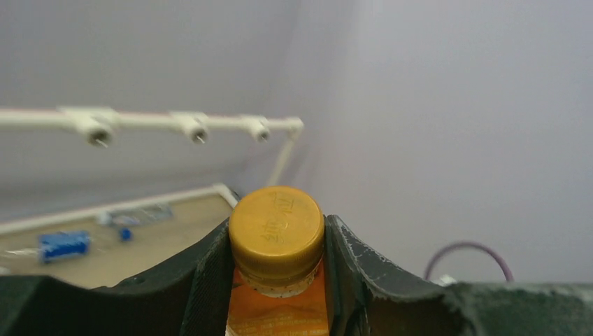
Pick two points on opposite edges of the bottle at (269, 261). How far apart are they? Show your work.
True size ≈ 3.4 cm
Edge pixels: (234, 261), (322, 261)
Size in the image = 322 - 234 = 88 px
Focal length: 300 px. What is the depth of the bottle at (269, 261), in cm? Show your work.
Depth = focal length * true size / size in the image = 300 * 3.4 / 88 = 11.6 cm
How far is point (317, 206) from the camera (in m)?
0.123
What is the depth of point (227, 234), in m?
0.116
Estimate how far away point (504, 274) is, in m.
0.562
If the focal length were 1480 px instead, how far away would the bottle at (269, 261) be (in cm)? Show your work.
Depth = focal length * true size / size in the image = 1480 * 3.4 / 88 = 57.2 cm
